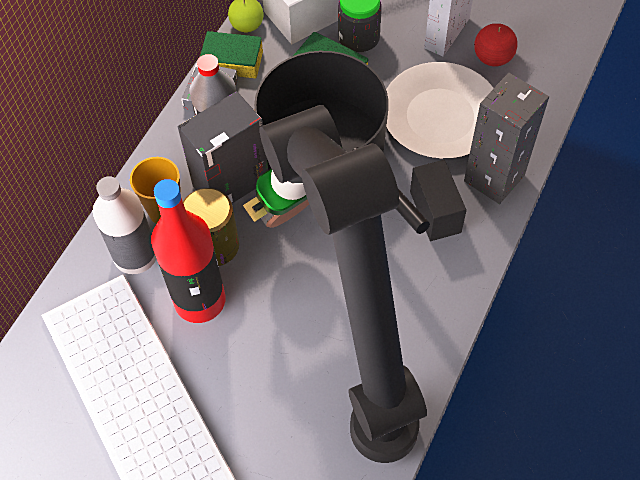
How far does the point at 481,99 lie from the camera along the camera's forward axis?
1.534 m

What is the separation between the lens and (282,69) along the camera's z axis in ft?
4.784

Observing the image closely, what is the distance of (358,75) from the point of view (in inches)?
58.01

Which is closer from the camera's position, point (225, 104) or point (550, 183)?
point (225, 104)

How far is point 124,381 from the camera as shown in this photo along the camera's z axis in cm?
130.6

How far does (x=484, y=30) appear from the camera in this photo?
1.544m

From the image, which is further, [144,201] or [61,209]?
[61,209]

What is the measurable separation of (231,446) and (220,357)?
0.130m

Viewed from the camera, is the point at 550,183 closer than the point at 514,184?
No

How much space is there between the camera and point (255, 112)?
1346mm

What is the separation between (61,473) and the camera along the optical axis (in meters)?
1.263

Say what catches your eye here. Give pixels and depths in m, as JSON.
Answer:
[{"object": "keyboard", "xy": [133, 388], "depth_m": 1.301}, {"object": "box", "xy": [225, 147], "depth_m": 1.335}]

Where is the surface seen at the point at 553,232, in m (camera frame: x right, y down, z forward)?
(0.554, -0.018, 2.248)

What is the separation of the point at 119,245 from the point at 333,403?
0.371m

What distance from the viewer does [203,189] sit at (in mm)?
1345

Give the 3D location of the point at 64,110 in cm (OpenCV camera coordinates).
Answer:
(-50.6, -25.7, 187.7)

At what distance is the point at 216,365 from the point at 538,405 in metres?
0.957

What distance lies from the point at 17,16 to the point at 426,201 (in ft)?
2.582
